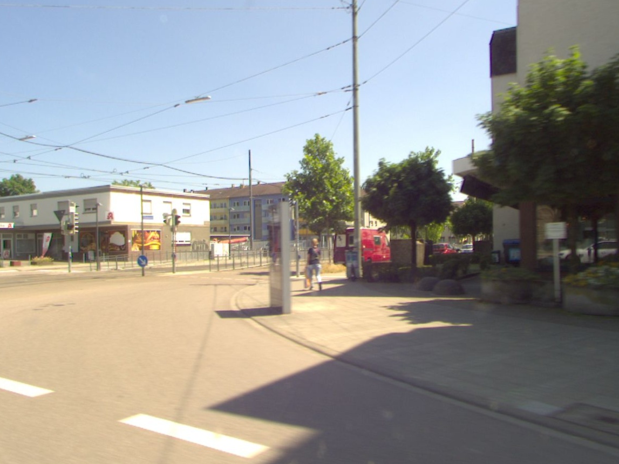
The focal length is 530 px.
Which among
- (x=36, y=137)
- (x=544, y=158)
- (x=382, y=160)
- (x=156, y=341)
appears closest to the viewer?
(x=156, y=341)

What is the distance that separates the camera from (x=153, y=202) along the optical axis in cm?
5413

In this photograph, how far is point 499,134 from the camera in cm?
1168

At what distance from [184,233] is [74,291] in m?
39.9

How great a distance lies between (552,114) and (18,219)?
59.8m

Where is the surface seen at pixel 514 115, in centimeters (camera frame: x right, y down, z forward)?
(387, -212, 1022)

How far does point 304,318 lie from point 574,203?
5.90m

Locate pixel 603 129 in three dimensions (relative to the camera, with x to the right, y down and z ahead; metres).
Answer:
(5.14, -1.72, 9.46)

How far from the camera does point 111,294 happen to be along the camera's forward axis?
1723cm

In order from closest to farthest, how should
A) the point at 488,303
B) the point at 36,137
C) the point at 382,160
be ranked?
the point at 488,303 < the point at 382,160 < the point at 36,137

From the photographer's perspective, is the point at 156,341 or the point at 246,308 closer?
the point at 156,341

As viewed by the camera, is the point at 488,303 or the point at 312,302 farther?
the point at 312,302

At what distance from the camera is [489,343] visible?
300 inches

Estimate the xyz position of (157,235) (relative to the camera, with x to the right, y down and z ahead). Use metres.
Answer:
(-15.77, 0.34, 54.46)

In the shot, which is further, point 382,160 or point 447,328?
point 382,160

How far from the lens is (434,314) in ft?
34.1

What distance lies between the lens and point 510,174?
10485 millimetres

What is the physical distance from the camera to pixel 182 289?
1901 cm

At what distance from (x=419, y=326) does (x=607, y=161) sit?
468 cm

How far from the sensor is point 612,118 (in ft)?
30.6

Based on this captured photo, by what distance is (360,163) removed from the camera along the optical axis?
860 inches

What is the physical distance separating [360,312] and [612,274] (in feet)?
15.5

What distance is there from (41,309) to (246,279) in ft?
39.1
